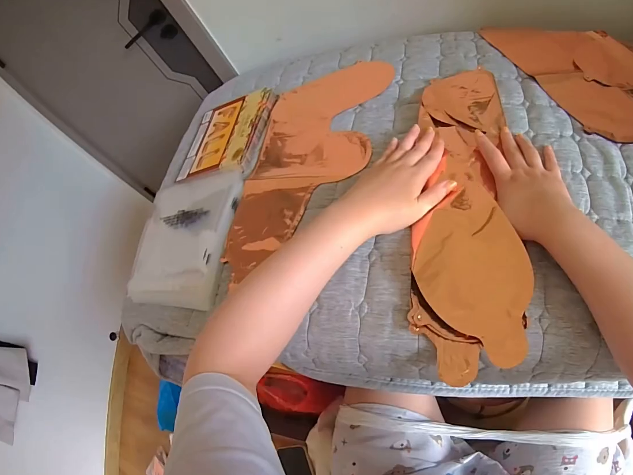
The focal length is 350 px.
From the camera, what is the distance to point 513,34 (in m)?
0.499

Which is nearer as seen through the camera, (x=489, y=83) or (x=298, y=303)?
(x=298, y=303)

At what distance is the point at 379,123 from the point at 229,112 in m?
0.332

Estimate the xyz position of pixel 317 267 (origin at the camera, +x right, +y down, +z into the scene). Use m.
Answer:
(0.001, 0.032, 0.375)

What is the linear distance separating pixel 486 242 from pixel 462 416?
80.6 cm

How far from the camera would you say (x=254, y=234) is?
0.498 m

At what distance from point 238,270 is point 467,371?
0.316m

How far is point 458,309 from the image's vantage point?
320 millimetres

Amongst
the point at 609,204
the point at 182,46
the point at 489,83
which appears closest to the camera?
the point at 609,204

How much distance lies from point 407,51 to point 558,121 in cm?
30.6

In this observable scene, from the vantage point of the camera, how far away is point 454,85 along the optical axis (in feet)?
1.564

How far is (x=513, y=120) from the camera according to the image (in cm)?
41.5

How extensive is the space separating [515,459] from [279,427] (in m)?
0.499

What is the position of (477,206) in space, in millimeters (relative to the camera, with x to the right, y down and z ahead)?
(175, -39, 360)

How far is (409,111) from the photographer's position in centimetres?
49.8

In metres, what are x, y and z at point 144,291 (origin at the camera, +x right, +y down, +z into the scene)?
(-0.297, 0.078, 0.547)

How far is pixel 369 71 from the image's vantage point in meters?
0.577

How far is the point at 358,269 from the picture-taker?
1.332ft

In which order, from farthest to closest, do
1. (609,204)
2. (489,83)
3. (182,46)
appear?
(182,46), (489,83), (609,204)

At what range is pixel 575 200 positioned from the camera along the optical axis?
0.328 meters

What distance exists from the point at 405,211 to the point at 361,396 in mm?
342

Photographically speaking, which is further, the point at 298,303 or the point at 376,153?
the point at 376,153
